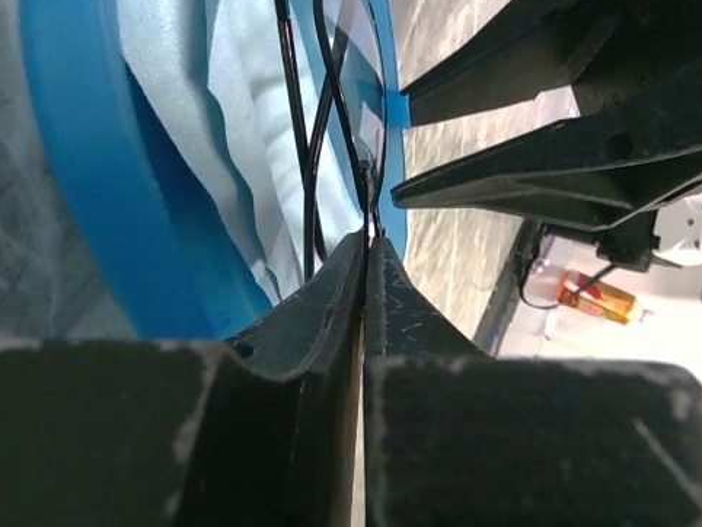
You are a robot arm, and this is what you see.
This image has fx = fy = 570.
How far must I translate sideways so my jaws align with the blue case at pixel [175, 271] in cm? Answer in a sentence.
I need to move sideways to line up with the blue case, and the move is 4.3 cm left.
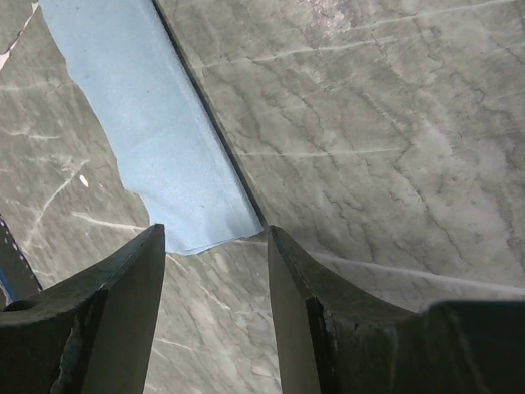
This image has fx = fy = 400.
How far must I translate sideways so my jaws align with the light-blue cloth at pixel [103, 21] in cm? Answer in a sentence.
I need to move sideways to line up with the light-blue cloth, and the move is 4.9 cm left.
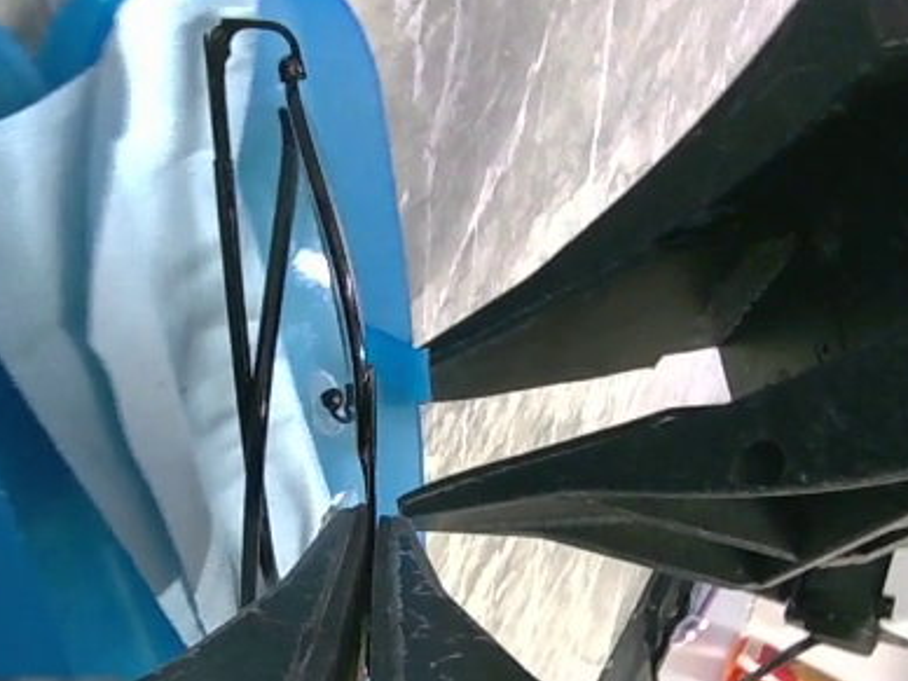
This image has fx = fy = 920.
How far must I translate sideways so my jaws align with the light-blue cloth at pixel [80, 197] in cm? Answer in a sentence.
I need to move sideways to line up with the light-blue cloth, and the move is 3.8 cm left.
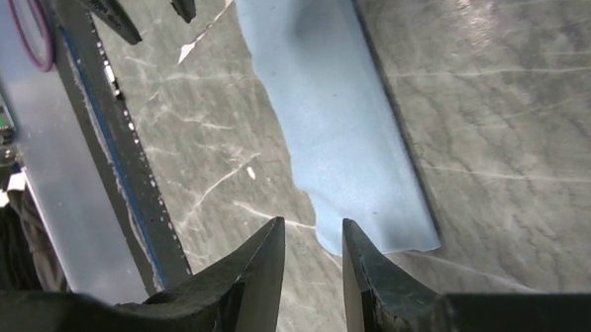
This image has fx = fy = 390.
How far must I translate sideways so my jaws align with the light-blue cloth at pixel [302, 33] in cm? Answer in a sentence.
I need to move sideways to line up with the light-blue cloth, and the move is 0.5 cm left.
